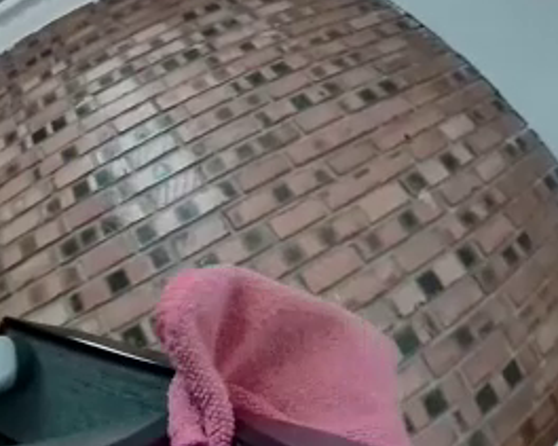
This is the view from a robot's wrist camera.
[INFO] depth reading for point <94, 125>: 72.6cm.
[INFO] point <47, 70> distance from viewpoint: 81.5cm.
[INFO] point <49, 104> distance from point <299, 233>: 79.2cm.
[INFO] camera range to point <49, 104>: 75.5cm.
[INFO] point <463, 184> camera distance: 72.1cm.
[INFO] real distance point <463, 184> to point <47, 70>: 121.9cm.
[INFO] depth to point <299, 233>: 64.0cm.
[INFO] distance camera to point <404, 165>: 72.7cm.
